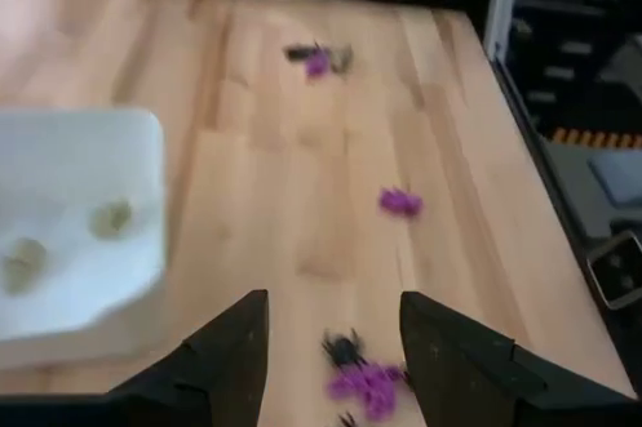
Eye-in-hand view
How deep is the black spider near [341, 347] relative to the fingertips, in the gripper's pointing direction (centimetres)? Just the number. 13.2
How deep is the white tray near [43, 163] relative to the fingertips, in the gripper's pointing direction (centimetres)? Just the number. 17.9
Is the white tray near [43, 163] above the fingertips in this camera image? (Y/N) Y.
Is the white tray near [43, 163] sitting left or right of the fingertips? left
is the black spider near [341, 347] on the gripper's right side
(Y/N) Y.
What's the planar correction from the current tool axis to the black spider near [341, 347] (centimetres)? right 1.7, down 10.4
